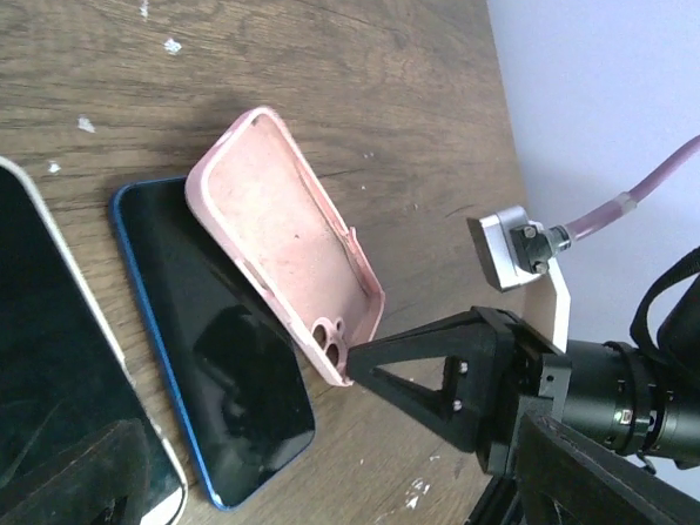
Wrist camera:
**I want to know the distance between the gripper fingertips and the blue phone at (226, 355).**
126 mm

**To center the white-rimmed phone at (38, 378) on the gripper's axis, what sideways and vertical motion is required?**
Left: 96 mm, down: 22 mm

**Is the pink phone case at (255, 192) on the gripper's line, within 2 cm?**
No

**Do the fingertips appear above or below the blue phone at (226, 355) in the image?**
Below

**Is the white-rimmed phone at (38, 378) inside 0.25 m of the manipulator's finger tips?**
Yes

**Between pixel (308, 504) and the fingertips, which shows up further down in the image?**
Pixel (308, 504)

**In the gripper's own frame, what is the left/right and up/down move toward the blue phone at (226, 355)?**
Left: 48 mm, down: 50 mm

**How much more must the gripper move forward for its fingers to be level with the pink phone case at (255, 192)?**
153 mm

